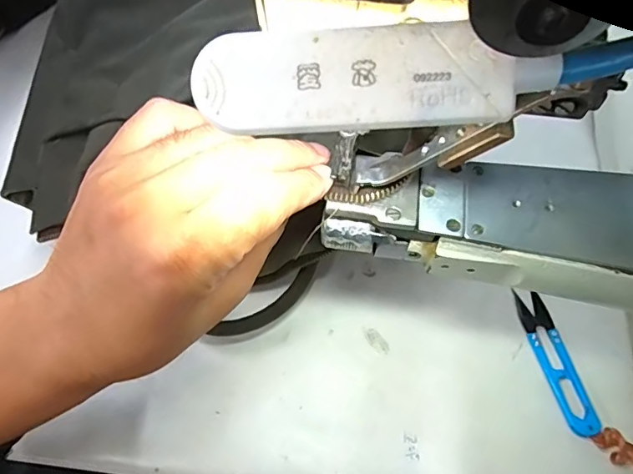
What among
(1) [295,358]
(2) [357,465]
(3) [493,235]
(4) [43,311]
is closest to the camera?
(4) [43,311]

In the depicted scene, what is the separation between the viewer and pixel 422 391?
0.322 metres

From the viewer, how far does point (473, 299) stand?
1.147ft

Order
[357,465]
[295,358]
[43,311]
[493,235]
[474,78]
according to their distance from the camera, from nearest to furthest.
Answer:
[474,78] < [43,311] < [493,235] < [357,465] < [295,358]

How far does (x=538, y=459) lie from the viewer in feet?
0.980

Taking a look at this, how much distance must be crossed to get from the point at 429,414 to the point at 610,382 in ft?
0.407

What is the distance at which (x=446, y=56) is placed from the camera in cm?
11.2

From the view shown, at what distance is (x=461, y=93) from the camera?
11.5cm

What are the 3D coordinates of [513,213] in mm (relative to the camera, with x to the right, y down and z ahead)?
(93, -11, 227)

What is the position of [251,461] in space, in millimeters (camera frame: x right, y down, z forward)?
(-40, 139, 300)

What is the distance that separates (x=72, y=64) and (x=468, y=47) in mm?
340

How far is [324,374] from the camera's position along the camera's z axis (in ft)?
1.071

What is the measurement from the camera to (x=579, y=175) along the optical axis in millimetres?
235

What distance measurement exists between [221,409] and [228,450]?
0.025m

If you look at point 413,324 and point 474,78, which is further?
point 413,324

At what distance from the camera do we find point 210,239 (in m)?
0.166

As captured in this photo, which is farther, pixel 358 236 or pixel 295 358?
pixel 295 358

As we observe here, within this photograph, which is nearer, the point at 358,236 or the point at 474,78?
the point at 474,78

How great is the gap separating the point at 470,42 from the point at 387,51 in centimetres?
1.9

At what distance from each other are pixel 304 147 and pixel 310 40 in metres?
0.110

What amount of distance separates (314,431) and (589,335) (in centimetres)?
20.1

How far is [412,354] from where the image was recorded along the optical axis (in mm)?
334

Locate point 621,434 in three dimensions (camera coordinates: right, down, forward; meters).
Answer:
(0.186, 0.121, 0.295)
